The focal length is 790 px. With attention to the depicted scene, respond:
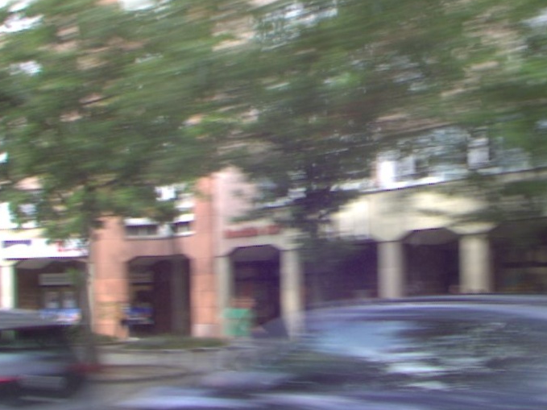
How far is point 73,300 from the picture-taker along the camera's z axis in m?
37.2

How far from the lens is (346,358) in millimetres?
6011

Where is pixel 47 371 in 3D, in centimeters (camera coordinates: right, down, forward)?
(-188, 135, 673)

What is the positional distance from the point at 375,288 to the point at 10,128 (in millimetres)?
14149

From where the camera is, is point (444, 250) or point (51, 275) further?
point (51, 275)

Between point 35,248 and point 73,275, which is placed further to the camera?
point 35,248

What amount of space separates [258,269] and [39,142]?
14272mm

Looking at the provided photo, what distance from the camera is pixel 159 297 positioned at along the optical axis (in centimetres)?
3594

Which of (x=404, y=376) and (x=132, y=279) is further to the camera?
(x=132, y=279)

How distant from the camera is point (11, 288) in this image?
35.1 meters

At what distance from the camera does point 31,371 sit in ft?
21.6

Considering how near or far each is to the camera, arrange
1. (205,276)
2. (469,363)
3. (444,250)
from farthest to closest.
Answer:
1. (205,276)
2. (444,250)
3. (469,363)

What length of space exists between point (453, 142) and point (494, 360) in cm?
1193

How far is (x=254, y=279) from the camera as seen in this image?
33.0m

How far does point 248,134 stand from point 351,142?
160 cm

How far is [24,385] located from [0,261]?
1197 inches

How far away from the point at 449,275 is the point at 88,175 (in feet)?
45.6

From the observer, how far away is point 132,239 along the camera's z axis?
111ft

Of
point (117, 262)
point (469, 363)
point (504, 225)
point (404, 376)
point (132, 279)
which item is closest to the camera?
point (404, 376)

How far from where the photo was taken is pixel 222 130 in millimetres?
10537

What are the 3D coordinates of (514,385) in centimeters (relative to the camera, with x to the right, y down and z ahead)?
(122, 87, 384)

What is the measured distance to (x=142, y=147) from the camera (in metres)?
15.3

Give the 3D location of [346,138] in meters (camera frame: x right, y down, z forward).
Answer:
(1.12, -0.95, 12.10)
